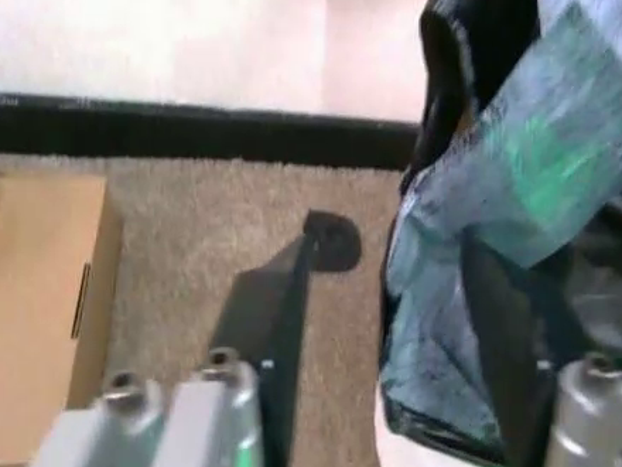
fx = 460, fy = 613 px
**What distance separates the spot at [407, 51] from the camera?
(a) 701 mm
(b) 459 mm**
(b)

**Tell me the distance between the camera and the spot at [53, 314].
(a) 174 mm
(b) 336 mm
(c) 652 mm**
(b)

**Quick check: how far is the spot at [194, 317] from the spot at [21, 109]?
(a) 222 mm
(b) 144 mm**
(a)

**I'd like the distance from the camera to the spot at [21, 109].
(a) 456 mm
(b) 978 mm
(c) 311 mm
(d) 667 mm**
(a)

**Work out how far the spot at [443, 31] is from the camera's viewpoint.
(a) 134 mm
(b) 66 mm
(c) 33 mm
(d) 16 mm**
(a)

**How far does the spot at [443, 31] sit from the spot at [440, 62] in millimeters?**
7 mm

